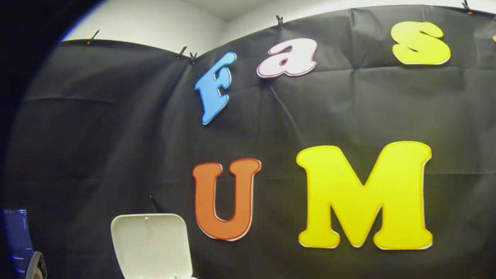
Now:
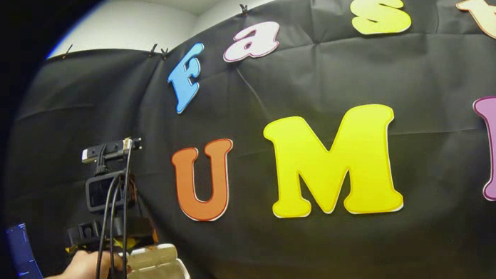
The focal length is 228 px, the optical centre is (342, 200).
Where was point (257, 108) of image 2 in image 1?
[290, 131]
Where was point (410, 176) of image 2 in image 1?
[441, 216]
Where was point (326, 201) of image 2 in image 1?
[356, 235]
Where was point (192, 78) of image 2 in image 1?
[221, 89]
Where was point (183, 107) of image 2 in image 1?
[209, 118]
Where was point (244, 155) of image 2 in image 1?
[272, 179]
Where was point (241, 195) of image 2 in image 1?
[265, 219]
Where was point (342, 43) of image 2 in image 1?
[381, 72]
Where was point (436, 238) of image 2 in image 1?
[458, 275]
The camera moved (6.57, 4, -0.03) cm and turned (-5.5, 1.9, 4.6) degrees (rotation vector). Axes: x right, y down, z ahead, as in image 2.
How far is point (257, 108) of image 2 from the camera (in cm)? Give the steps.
In image 1: (290, 131)
Lens distortion: too large to triangulate
Depth by eye ≈ 62.3 cm
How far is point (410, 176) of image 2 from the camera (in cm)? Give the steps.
In image 1: (441, 216)
Lens distortion: too large to triangulate
Depth by eye ≈ 56.1 cm
